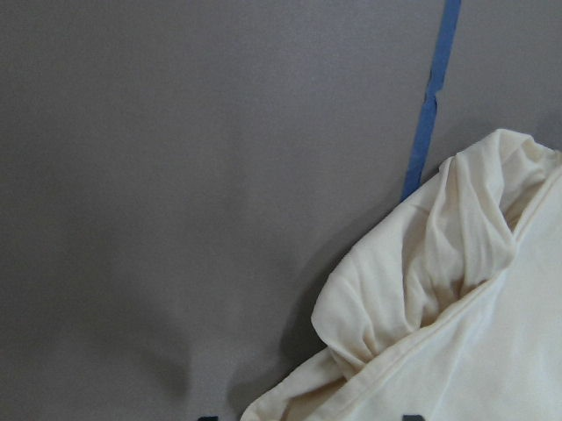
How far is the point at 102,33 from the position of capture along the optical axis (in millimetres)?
148

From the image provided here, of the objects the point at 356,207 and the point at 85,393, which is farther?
the point at 356,207

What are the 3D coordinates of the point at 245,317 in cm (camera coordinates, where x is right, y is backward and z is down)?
(-1.5, -17.1, 4.4)

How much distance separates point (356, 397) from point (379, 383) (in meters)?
0.01

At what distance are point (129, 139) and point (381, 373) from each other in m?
0.13

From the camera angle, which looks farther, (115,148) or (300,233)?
(300,233)

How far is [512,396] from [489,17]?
0.20 metres

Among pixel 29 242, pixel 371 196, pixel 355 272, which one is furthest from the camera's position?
pixel 371 196

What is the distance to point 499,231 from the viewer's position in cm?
18.4

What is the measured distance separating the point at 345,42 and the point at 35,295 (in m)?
0.16

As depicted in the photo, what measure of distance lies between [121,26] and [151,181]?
58 mm

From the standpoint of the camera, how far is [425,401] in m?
0.17

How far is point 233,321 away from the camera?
0.17 m

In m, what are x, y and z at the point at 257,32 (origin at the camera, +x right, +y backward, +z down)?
(-0.010, -0.171, -0.075)

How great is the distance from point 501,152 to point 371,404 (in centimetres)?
13.7

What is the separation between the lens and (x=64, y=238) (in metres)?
0.14

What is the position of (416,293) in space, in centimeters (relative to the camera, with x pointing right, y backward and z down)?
(5.9, -18.0, 3.5)

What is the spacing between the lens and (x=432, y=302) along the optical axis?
18.4 cm

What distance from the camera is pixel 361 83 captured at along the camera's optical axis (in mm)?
192

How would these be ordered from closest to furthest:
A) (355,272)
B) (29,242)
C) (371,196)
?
(29,242) < (355,272) < (371,196)

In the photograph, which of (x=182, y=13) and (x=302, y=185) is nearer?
(x=182, y=13)

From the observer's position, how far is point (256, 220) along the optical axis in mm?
173

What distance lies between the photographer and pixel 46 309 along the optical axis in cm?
14.2
